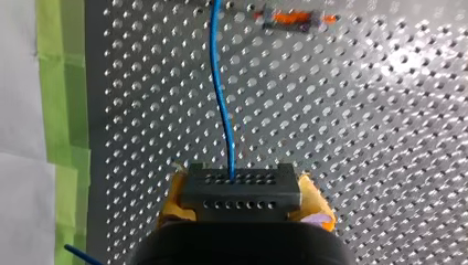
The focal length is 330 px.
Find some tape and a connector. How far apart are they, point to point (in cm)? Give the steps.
Tape: at (61, 99), depth ≈ 35.9 cm
Connector: at (240, 193), depth ≈ 11.5 cm
Gap across the image ≈ 19.9 cm
Depth gap = 35.9 − 11.5 = 24.4 cm
Total distance = √(gap across the image² + depth gap²) = √(19.9² + 24.4²) = 31.5 cm
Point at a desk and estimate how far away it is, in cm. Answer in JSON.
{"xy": [358, 144], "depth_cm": 34.8}
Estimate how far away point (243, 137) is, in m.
0.358
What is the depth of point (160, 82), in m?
0.344
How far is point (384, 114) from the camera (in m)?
0.337
